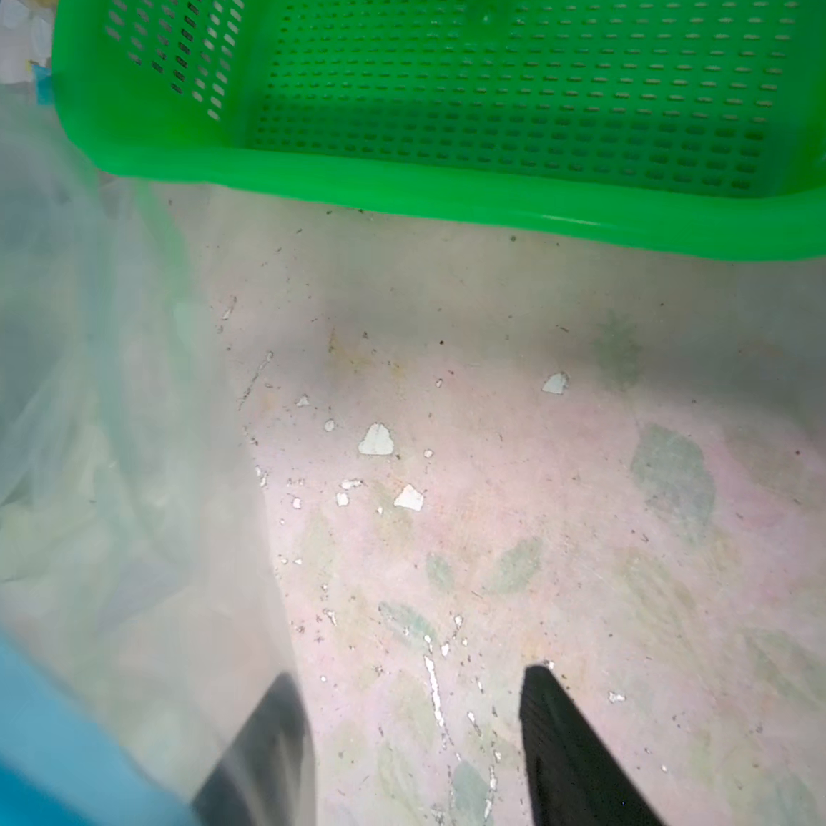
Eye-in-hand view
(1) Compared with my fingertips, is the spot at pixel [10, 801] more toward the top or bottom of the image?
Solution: bottom
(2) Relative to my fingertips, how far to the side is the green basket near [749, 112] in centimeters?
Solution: 15.1 to the right
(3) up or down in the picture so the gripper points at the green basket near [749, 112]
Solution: up
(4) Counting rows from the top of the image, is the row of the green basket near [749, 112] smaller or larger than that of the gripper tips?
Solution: smaller
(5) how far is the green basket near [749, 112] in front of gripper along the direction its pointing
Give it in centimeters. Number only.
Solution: 18.3
